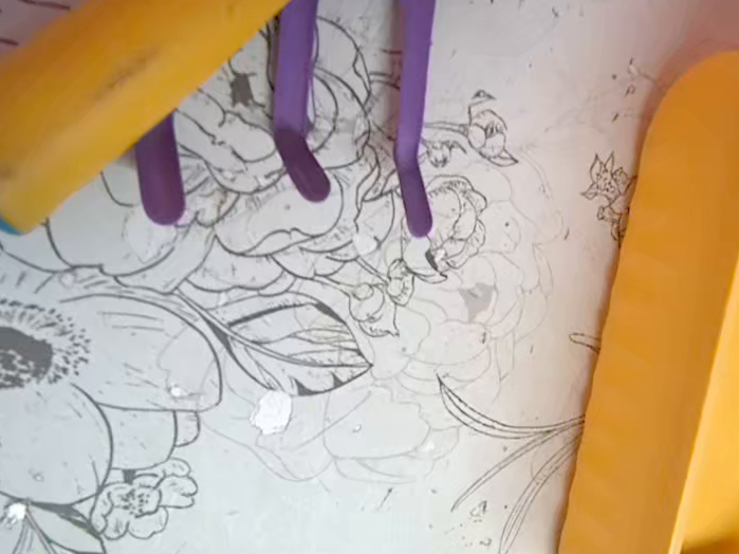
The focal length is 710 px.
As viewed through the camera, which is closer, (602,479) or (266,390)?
(266,390)

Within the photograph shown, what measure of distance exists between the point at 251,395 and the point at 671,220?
0.140 m

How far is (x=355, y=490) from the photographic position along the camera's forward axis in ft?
0.760

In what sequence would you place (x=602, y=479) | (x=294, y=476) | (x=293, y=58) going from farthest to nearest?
(x=602, y=479)
(x=294, y=476)
(x=293, y=58)

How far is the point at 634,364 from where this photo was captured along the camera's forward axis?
0.767 feet

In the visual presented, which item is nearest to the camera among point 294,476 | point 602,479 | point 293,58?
point 293,58

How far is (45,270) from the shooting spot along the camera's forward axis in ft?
0.617

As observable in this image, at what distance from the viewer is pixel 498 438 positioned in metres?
0.250

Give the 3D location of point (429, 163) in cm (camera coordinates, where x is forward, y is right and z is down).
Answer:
(21.9, 1.9, -3.2)

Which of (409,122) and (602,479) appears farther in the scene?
(602,479)

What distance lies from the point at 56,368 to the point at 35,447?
0.062 ft

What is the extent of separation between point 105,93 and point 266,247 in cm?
5.8

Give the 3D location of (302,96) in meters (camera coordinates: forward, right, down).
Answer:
(0.197, -0.015, -0.043)

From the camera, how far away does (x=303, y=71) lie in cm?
19.7

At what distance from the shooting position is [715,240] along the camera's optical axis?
20.1 cm

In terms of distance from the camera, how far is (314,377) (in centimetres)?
21.8

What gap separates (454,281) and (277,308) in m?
0.055

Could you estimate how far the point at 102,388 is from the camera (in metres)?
0.198

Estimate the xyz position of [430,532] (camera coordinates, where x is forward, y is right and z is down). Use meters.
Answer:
(0.246, 0.022, 0.083)

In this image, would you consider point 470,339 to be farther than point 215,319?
Yes

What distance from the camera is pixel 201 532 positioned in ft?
0.705

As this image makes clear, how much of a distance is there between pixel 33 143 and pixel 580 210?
16.1 centimetres

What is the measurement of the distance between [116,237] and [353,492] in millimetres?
98
